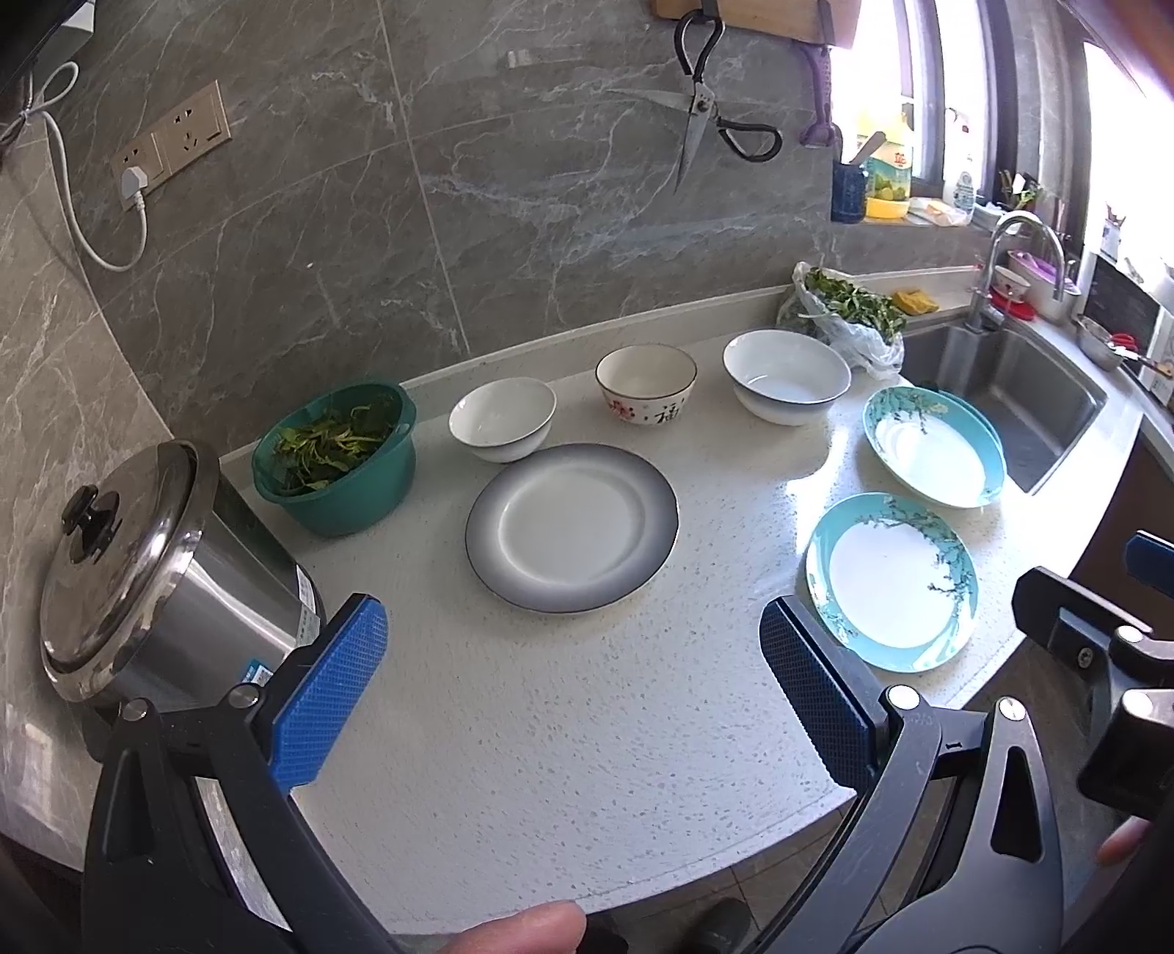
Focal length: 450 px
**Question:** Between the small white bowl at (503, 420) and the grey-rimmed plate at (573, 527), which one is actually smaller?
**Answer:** The small white bowl.

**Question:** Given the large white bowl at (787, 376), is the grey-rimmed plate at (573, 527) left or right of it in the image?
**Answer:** Left.

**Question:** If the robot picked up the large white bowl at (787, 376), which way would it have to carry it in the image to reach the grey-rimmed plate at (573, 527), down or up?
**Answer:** Down.

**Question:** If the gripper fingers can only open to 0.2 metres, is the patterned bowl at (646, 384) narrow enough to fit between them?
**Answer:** Yep.

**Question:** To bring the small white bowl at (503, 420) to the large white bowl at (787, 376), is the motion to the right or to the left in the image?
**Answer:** Right.

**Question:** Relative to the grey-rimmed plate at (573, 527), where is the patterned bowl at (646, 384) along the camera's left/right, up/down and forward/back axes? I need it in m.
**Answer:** 0.087 metres to the right, 0.162 metres up and 0.131 metres forward.

